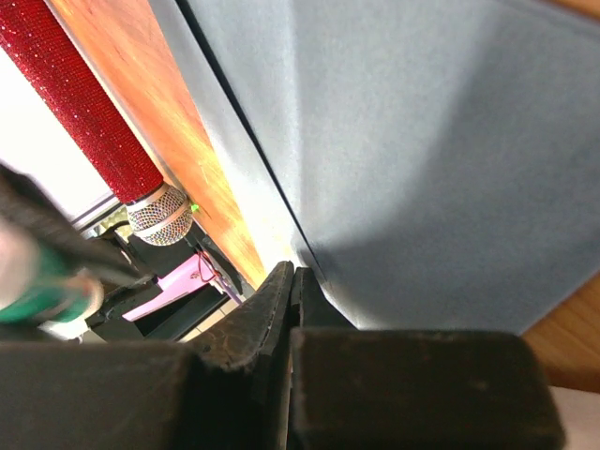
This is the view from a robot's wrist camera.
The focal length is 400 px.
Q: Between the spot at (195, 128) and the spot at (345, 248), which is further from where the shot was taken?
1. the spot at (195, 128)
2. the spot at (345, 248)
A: 1. the spot at (195, 128)
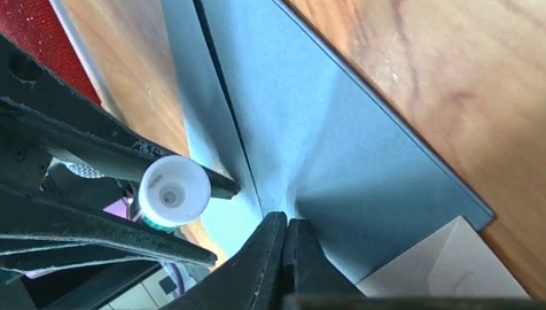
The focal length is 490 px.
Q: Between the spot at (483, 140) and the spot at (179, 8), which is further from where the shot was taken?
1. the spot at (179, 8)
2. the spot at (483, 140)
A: 1. the spot at (179, 8)
